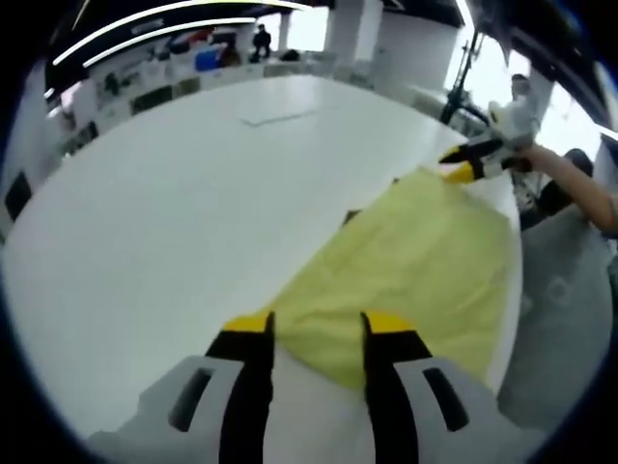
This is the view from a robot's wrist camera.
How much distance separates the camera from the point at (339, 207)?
24.0 cm.

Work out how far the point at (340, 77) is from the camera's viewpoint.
271.4 cm.

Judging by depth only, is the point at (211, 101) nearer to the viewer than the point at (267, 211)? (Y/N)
N.

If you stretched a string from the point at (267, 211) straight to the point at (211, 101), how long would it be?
56.7 cm.

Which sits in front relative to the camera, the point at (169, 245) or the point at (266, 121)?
The point at (169, 245).

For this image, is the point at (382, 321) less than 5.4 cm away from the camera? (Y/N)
N.

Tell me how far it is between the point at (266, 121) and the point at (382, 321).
44.1 cm.

